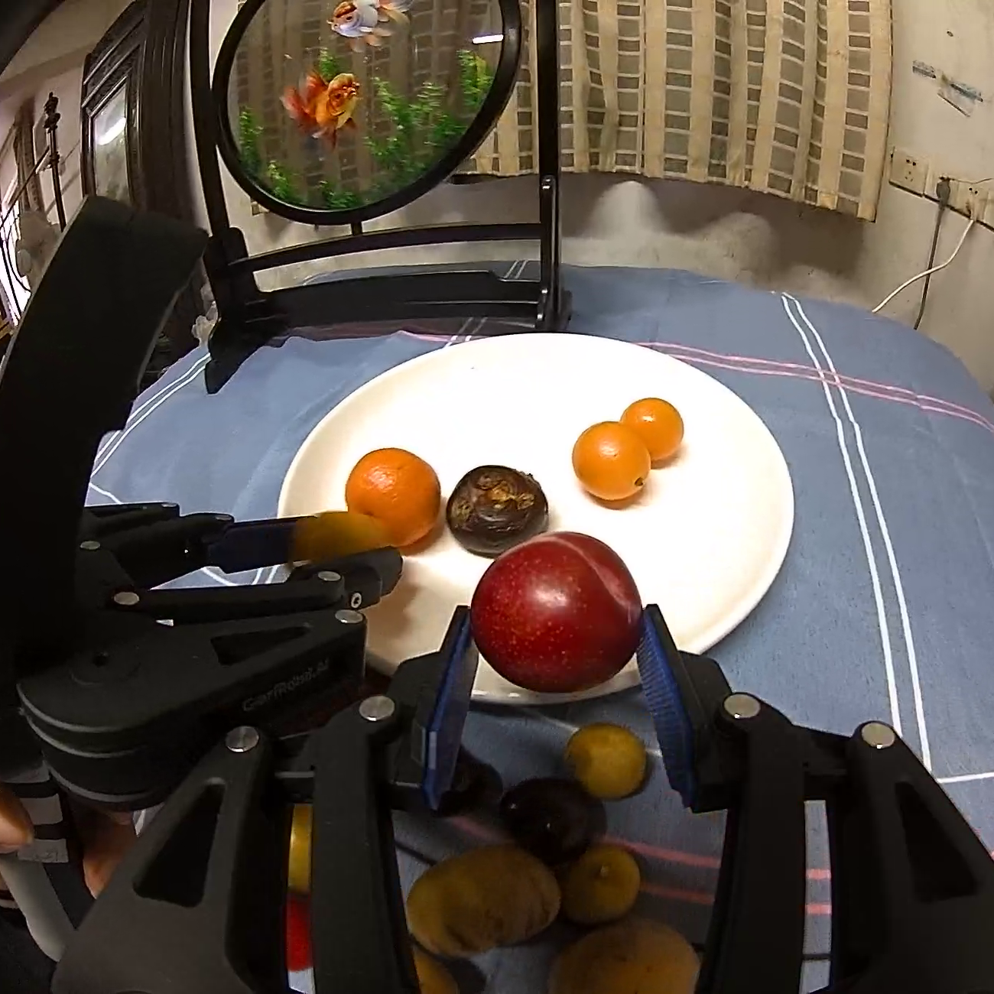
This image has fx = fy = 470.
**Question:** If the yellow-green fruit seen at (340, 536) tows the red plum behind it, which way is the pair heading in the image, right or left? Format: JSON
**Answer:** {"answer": "left"}

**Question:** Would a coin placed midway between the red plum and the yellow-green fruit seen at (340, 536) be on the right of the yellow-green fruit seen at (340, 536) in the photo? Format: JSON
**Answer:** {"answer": "yes"}

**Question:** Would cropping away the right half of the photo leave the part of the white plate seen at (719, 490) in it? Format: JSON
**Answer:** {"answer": "no"}

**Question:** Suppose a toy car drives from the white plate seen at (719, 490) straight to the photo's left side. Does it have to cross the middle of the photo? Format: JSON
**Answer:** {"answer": "yes"}

